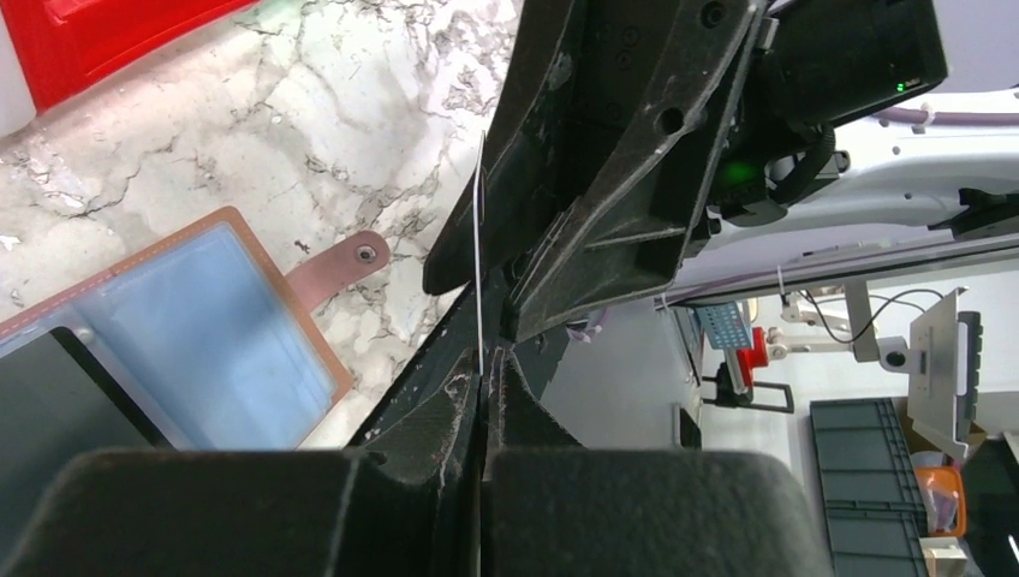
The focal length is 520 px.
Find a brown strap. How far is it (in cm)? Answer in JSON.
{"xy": [355, 257], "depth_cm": 29.0}
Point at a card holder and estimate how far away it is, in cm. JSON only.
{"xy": [189, 319], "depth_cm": 19.6}
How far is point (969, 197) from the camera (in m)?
0.36
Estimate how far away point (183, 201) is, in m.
0.21
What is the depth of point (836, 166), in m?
0.29
